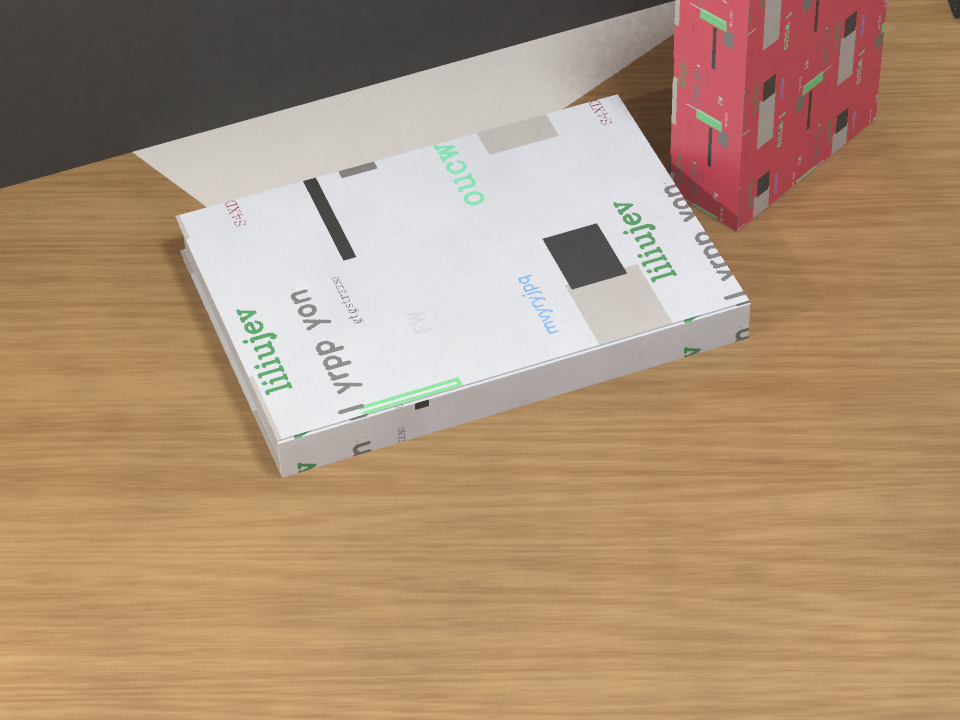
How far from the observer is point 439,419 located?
110.5 cm

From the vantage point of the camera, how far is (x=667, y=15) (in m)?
1.275

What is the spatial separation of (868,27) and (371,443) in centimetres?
26.9

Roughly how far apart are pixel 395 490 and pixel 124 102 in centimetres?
22.3

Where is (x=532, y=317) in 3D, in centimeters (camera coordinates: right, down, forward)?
(2.0, -1.6, 112.1)

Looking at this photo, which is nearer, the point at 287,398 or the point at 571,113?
the point at 287,398

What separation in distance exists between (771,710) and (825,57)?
286 mm

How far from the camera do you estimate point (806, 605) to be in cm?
104.6

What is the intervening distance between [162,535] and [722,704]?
217 mm

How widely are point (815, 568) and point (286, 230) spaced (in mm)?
256

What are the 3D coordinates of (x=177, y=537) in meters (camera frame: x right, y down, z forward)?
(-0.111, 0.065, 1.075)

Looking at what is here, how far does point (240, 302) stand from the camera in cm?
113.1

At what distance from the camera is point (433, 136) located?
122.4 centimetres

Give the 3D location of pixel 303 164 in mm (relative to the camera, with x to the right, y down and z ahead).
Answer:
(-73, -81, 1214)

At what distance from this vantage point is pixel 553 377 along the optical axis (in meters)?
1.112

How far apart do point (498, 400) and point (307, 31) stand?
20.0 cm

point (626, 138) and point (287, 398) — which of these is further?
point (626, 138)

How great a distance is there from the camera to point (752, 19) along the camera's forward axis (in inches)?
43.37

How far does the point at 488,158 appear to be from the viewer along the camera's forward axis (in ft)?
3.886

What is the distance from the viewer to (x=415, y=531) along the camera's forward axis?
1.075 m
